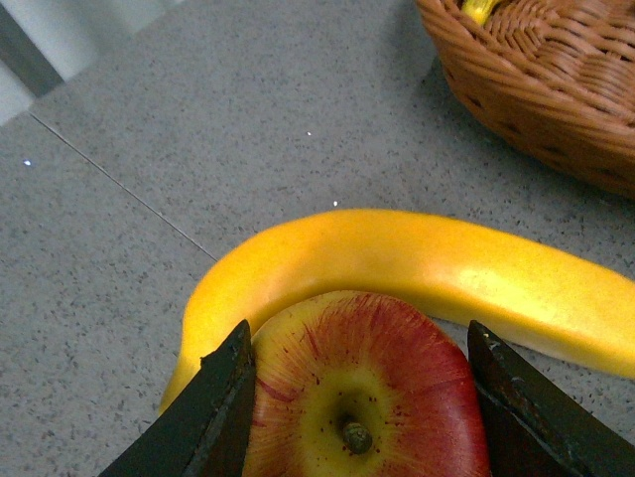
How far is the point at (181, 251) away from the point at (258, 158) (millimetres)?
69 mm
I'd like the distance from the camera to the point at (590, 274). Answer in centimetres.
13.6 cm
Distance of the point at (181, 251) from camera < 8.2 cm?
no
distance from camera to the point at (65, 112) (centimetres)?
27.6 cm
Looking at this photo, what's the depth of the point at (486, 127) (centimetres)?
21.6 cm
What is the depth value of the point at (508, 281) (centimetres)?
13.7 cm
